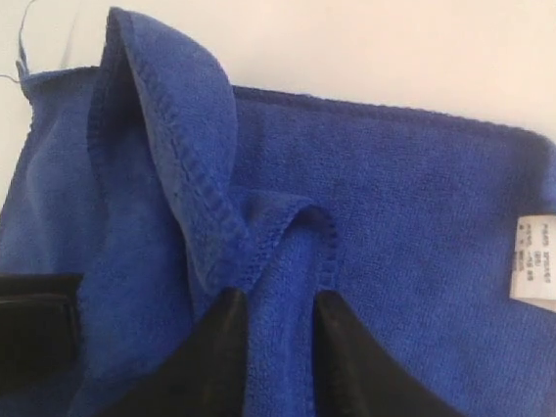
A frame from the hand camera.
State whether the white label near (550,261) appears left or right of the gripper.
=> Right, no doubt.
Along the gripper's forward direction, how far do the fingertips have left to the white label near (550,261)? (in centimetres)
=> 2.9 centimetres from the fingertips.
